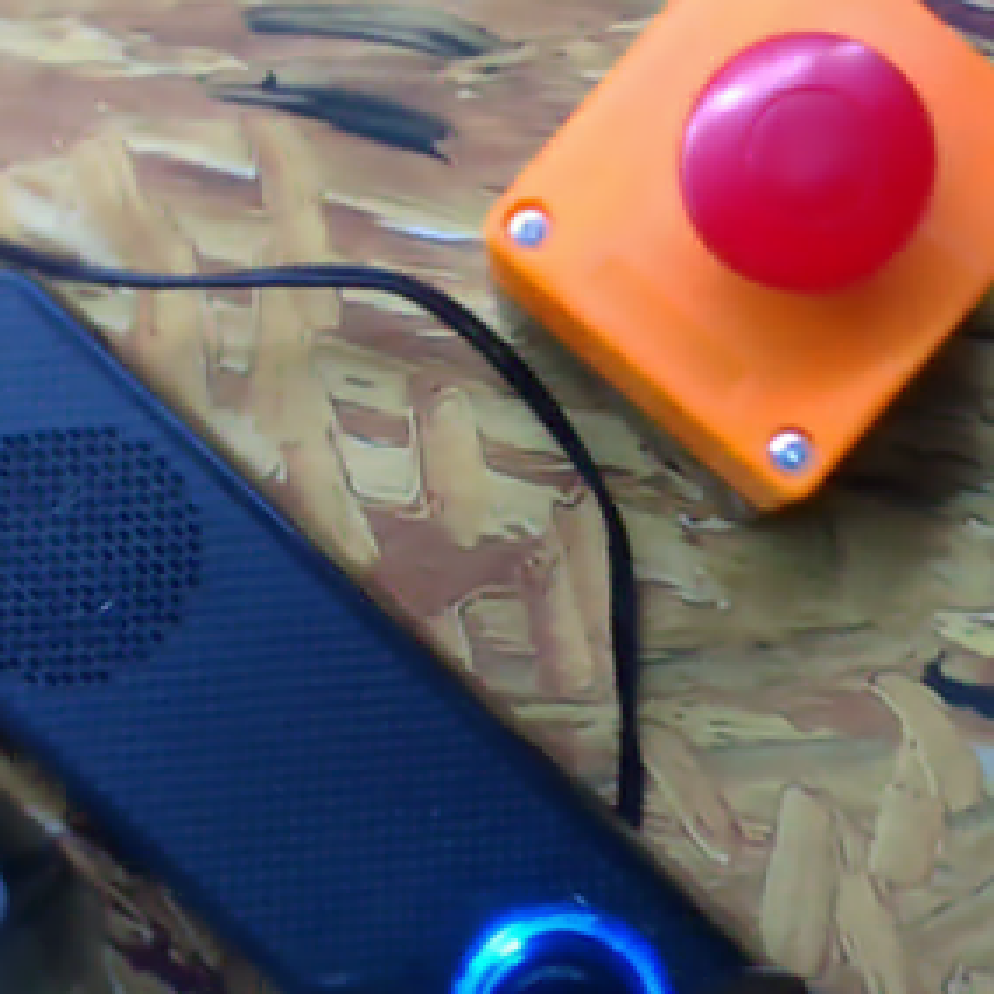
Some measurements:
To fit around the red button located at (806, 155), the fingers should spread 3.9 centimeters.
The distance between the lens and the red button located at (806, 155) is 24.2 centimeters.
Between the red button located at (806, 155) and the speaker located at (295, 768), the distance is 13.1 centimeters.
